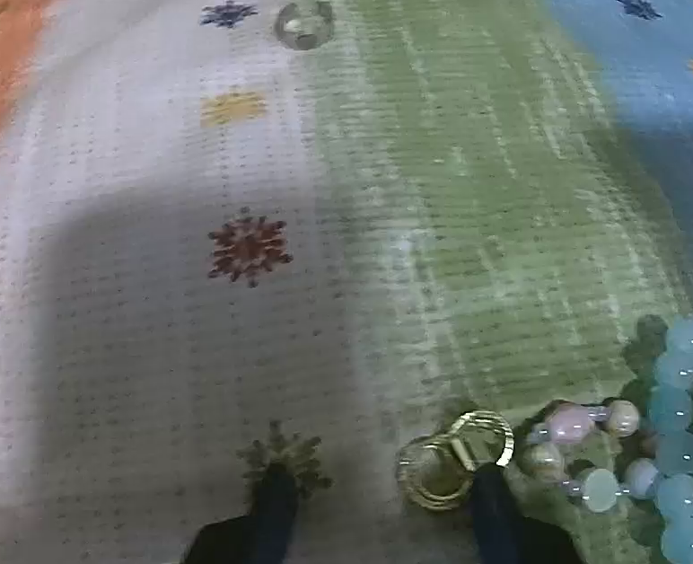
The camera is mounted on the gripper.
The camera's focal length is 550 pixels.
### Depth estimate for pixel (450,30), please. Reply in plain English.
Looks like 20 cm.

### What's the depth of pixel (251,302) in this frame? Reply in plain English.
About 14 cm from the camera.

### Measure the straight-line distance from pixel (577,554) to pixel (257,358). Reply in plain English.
I get 9 cm.

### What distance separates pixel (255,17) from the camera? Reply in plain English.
It's 20 cm away.

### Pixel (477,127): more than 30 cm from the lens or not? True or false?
false

